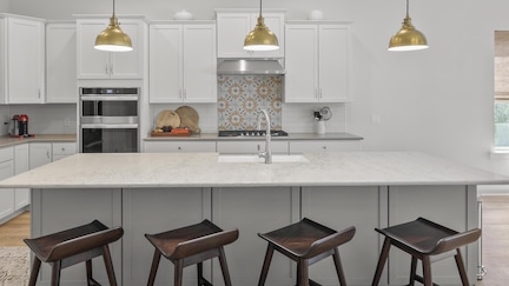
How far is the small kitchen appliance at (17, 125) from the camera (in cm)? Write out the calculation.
Endpoints: (19, 113), (19, 137)
True size ≈ 31.0 cm
Size in pixels = 137 - 113 = 24 px
Focal length ≈ 360 px
Depth = focal length × true size / size in pixels = 360 × 31.0 / 24 = 465.0 cm
